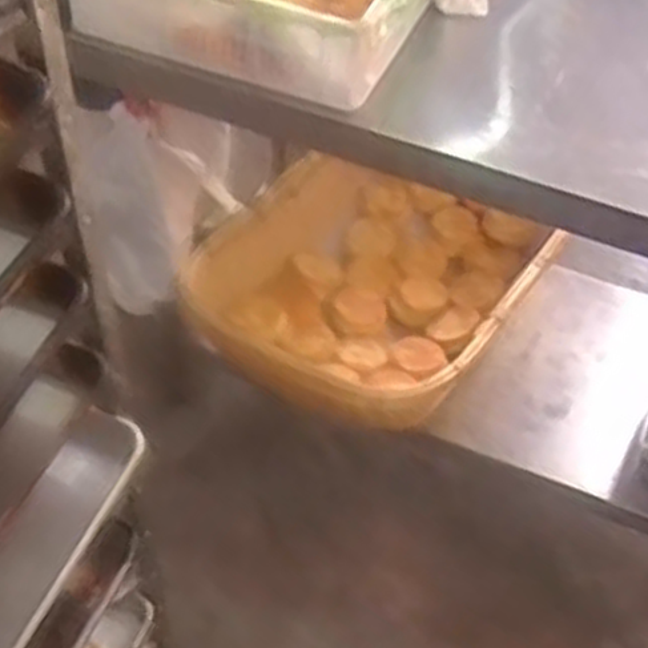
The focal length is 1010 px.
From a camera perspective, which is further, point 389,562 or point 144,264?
point 389,562

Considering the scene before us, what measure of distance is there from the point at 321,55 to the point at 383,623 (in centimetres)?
98.9

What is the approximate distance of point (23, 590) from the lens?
869mm

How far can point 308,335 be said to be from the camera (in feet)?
5.65

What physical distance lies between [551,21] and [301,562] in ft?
3.19

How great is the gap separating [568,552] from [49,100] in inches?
56.46

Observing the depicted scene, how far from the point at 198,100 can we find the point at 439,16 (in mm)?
361

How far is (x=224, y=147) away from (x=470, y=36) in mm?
784

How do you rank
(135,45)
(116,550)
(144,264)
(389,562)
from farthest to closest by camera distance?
1. (389,562)
2. (144,264)
3. (135,45)
4. (116,550)

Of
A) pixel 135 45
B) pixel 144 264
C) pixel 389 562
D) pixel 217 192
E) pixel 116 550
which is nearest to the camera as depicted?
pixel 116 550

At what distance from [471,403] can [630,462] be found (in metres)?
0.28

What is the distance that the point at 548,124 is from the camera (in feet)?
4.14

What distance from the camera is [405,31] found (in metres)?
1.34

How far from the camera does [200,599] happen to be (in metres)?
1.68

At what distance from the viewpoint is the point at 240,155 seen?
213.2 centimetres

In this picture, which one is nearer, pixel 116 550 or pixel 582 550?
pixel 116 550

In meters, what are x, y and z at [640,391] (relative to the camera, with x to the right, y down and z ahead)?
(0.573, 0.124, 1.834)

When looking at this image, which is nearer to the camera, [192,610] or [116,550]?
[116,550]

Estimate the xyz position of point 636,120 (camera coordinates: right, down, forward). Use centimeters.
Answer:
(38.8, -25.1, 127.3)

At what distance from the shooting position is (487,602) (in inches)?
70.38

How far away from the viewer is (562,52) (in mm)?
1367

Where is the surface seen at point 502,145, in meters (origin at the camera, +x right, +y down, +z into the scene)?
(0.218, -0.218, 1.256)

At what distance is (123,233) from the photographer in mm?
1546
